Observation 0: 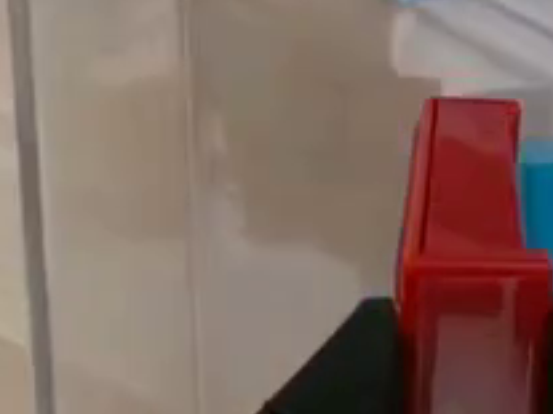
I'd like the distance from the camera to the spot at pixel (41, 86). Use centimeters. Close to 19.7 centimeters.
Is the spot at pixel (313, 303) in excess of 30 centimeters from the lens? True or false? False.
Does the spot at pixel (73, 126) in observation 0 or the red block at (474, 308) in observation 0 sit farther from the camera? My answer is the spot at pixel (73, 126) in observation 0.
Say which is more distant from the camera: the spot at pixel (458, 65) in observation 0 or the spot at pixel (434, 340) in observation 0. The spot at pixel (458, 65) in observation 0 is more distant.
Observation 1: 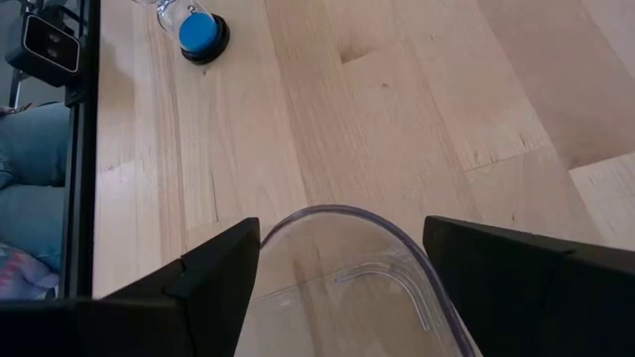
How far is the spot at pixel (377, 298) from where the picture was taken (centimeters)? The spot at pixel (377, 298) sits about 18.0 centimeters away.
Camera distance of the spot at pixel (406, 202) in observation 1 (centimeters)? 18.9 centimeters from the camera.
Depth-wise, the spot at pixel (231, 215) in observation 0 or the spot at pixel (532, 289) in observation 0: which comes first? Closer: the spot at pixel (532, 289) in observation 0
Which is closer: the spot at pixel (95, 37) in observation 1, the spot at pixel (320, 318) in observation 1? Pretty sure it's the spot at pixel (320, 318) in observation 1.
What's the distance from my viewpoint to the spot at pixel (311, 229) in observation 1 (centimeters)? I'd say 20.3 centimeters.
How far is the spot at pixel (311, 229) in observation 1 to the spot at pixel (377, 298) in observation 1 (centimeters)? Around 5.6 centimeters, point to point.
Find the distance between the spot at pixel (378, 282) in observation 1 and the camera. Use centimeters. 18.2 centimeters or so.
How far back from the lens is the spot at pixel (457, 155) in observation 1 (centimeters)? 18.7 centimeters.
